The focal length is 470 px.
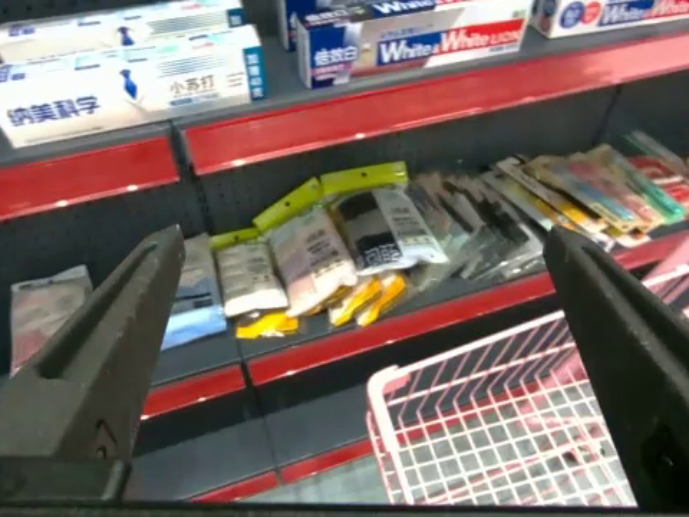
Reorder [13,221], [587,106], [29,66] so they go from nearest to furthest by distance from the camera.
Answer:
[29,66]
[13,221]
[587,106]

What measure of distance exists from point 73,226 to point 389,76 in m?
0.587

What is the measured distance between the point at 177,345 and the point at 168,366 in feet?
0.119

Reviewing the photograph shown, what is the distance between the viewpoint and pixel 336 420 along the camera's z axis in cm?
103.9

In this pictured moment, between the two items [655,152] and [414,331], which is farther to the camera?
[655,152]

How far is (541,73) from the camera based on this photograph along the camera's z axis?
48.0 centimetres

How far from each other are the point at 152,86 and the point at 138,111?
25mm

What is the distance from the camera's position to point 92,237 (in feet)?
2.555

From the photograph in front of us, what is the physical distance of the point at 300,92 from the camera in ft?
1.395

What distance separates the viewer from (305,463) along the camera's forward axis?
996 millimetres

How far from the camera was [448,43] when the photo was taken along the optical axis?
44.6 cm

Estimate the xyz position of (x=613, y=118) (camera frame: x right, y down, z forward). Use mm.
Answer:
(570, -299, 1038)

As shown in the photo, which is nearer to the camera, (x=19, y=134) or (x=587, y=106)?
(x=19, y=134)

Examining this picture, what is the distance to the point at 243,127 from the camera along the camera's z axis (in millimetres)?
405

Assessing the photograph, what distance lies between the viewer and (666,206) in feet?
3.034

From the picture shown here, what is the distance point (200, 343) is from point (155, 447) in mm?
410

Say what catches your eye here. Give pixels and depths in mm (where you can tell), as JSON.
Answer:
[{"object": "red shelf lip", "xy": [411, 325], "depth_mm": 757}, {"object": "pink wire cart", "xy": [498, 430]}]

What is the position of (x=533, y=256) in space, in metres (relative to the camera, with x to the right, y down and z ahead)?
(0.309, -0.003, 0.800)
